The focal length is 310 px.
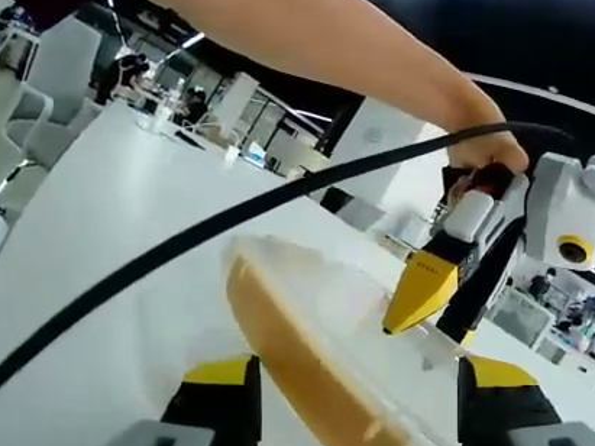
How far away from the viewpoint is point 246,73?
5903mm

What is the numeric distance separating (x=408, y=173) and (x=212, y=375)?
3.459 meters

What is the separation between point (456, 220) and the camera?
154 millimetres

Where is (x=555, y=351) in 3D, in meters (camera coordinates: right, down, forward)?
(1.942, 1.029, 1.588)

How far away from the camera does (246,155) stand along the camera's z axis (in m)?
1.929

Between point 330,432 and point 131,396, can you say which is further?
point 131,396

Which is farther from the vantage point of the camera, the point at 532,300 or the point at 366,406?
the point at 532,300

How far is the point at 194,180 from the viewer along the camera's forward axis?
64.9 cm

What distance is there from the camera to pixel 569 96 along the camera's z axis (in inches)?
75.13

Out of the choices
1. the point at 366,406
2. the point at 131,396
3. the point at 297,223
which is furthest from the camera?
the point at 297,223

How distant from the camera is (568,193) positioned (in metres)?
0.134

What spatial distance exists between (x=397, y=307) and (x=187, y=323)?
15.3 centimetres

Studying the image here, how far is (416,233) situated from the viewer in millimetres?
2899

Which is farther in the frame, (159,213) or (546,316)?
(546,316)

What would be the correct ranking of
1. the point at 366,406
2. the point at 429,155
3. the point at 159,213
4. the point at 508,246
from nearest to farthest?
the point at 366,406, the point at 508,246, the point at 159,213, the point at 429,155

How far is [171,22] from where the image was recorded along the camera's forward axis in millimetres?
5408

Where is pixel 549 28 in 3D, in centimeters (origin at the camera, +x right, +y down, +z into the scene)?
(195.4, -168.5, 148.2)

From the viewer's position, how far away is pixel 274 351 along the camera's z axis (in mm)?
119

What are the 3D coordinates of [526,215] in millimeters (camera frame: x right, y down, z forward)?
(156, -6, 168)

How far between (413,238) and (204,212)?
2.766 metres

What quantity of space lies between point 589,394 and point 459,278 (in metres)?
0.959

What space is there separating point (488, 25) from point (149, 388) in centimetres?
323.0

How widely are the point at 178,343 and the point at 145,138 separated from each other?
76.1 centimetres
